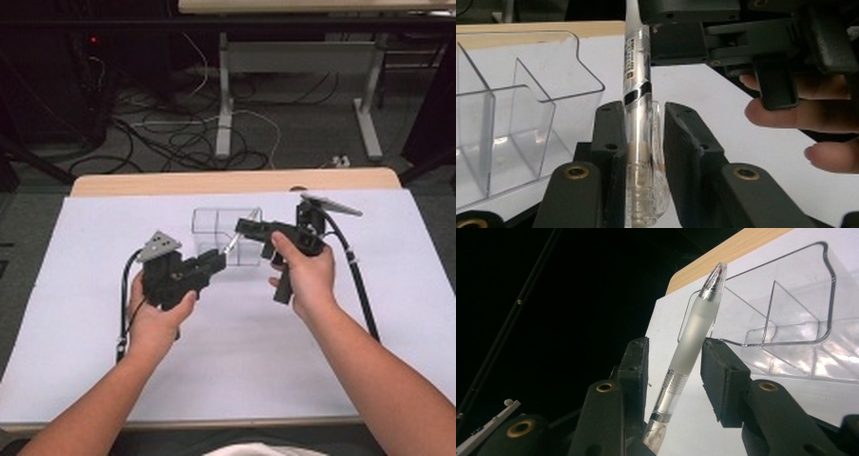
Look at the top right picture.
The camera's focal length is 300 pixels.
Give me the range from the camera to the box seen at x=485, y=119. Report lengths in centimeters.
Roughly 15.7 cm from the viewpoint.
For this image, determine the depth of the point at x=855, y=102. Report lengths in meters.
The camera is 0.155 m from the point at x=855, y=102.
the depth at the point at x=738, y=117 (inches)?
The camera is 18.0 in from the point at x=738, y=117.
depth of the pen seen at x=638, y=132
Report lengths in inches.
About 3.8 in.
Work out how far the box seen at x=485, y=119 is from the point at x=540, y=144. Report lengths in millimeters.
approx 54 mm
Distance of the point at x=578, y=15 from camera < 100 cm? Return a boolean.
false
